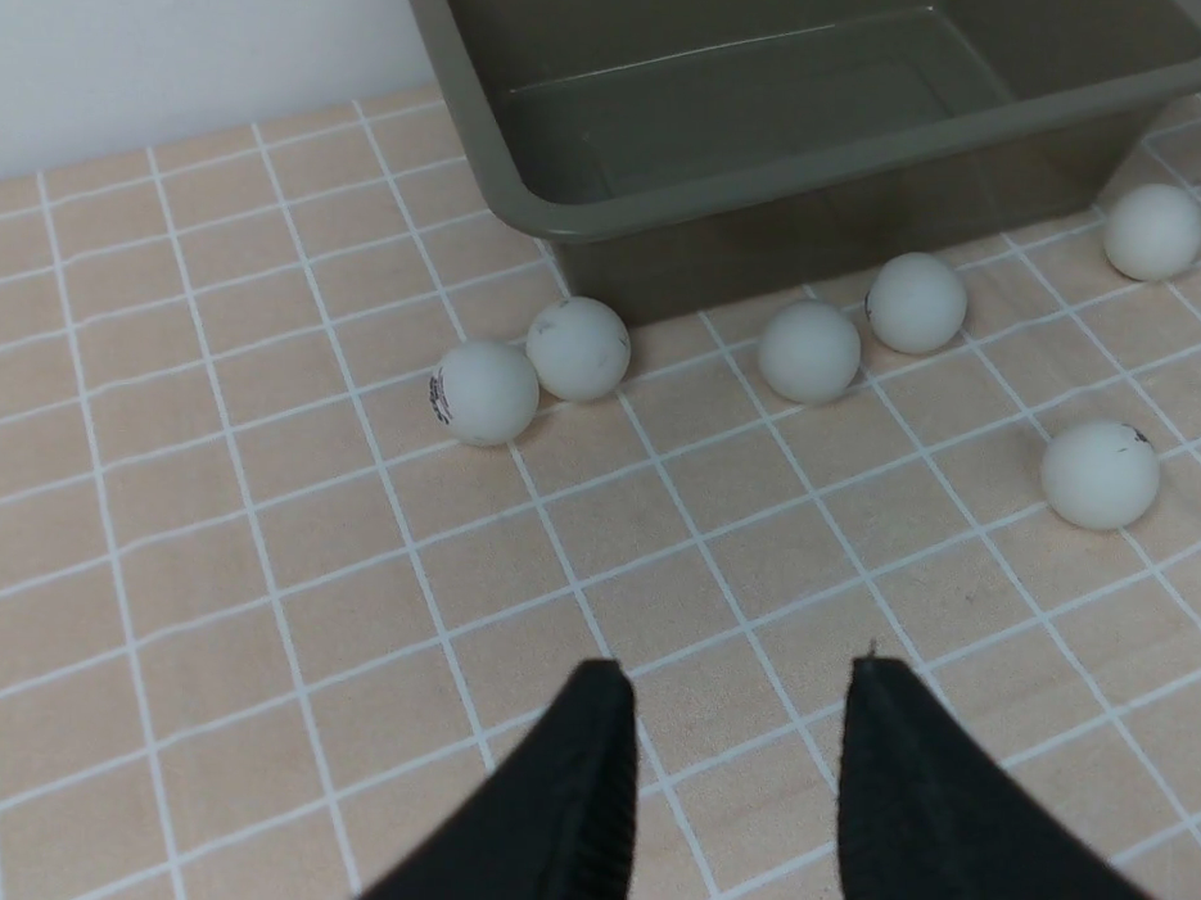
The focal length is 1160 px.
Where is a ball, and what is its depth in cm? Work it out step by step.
Position in the image: (1102, 478)
Edges: (1041, 476), (1159, 476)
Size in the image = 1159 - 1041 = 118 px
Real size ≈ 3.9 cm
Depth = focal length · real size / size in the image = 1160 · 3.9 / 118 = 38.3 cm
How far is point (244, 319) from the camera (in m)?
0.480
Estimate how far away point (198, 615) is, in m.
0.399
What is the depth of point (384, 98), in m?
0.567
